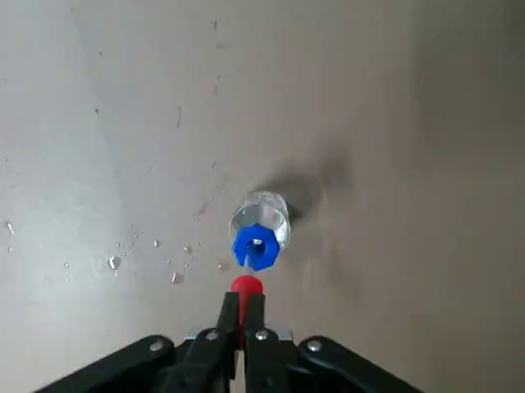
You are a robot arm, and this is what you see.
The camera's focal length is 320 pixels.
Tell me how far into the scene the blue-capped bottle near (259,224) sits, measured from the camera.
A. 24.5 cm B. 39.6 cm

A

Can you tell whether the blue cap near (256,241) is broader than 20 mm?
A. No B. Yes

B

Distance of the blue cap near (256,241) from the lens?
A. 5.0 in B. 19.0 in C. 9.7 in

C

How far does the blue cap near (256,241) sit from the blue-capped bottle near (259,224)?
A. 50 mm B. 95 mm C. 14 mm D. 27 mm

C

